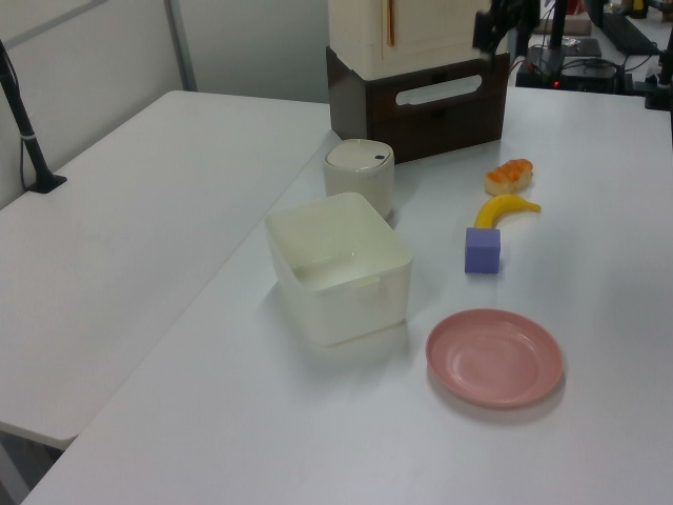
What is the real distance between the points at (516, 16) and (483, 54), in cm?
8.1
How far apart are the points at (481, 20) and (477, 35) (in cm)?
2.5
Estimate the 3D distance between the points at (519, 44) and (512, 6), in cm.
9.4
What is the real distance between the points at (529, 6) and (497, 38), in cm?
9.7
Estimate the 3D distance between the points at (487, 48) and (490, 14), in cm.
5.4
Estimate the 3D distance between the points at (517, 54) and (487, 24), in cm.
14.3
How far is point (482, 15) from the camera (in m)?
1.017
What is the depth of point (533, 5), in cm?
107.5
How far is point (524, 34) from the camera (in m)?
1.104
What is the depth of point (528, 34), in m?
1.099
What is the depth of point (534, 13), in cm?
108.7
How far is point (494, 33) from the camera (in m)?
1.047
